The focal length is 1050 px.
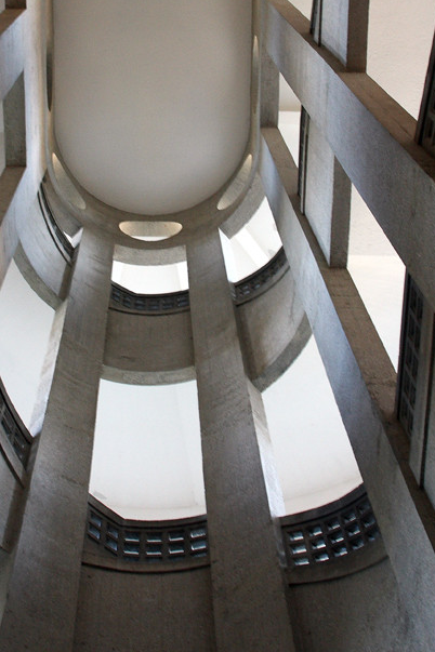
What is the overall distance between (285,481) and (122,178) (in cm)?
559

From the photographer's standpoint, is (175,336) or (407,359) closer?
(407,359)

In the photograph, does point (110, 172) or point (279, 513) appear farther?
point (110, 172)

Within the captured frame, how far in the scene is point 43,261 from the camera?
37.9 ft

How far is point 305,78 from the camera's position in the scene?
8.65 m

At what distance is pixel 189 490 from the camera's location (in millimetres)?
18678

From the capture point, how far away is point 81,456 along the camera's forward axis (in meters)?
8.82

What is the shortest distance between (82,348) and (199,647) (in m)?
3.94

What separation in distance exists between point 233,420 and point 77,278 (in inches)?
136

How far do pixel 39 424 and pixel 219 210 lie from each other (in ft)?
20.6

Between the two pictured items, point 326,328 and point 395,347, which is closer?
point 326,328

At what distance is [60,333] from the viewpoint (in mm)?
10684

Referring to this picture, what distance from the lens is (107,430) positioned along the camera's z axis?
1805cm

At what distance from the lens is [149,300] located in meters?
12.8

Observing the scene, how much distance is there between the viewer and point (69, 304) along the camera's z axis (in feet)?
36.6

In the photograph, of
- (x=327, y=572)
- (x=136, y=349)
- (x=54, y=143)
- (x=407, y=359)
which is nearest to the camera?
(x=407, y=359)

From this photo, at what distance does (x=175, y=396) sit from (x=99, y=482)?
6.59 feet

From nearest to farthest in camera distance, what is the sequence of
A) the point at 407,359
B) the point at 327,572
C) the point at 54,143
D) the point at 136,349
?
the point at 407,359 → the point at 327,572 → the point at 136,349 → the point at 54,143

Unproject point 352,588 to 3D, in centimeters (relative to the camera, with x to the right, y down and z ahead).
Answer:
(87, 170, 701)

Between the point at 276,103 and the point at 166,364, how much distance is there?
3497 millimetres

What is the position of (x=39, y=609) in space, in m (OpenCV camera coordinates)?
(-1.21, 1.91, 7.18)

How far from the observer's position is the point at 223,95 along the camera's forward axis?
14288 millimetres

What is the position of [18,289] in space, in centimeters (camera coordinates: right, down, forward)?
(-269, -50, 1411)
